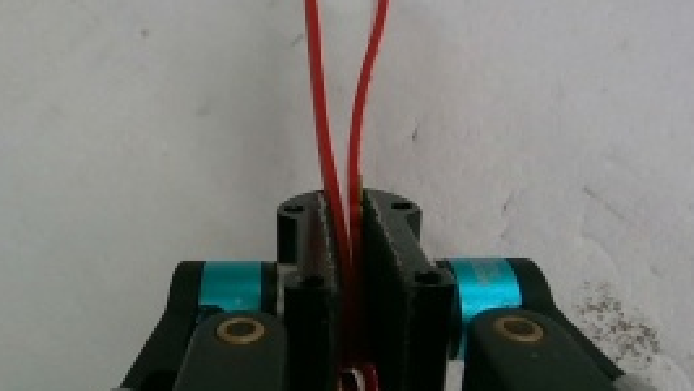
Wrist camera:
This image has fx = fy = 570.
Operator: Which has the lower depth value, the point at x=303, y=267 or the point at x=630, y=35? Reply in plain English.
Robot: The point at x=303, y=267, I think.
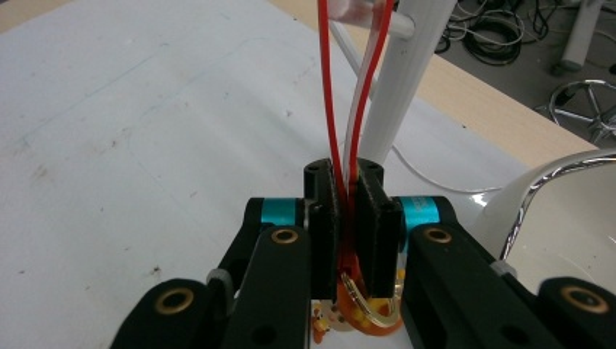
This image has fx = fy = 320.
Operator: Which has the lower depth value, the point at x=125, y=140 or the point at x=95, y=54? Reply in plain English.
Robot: The point at x=125, y=140, I think.
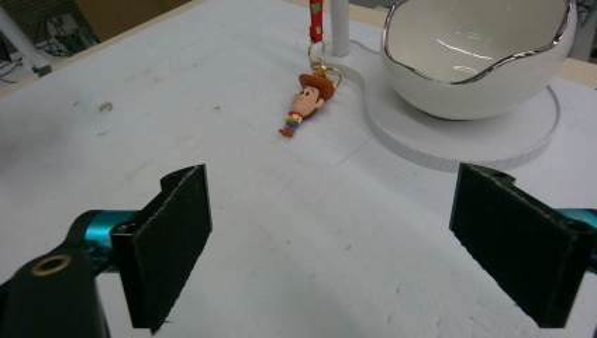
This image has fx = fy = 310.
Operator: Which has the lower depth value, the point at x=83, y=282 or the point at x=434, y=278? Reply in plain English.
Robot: The point at x=83, y=282, I think.
